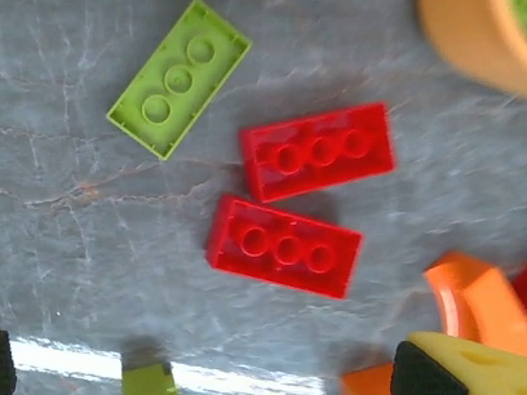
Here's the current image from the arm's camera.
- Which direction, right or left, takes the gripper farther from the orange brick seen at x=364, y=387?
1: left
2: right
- 1
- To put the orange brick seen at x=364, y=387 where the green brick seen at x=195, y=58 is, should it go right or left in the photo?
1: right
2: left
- 2
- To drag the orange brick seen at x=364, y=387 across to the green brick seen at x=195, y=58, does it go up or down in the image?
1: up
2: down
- 1
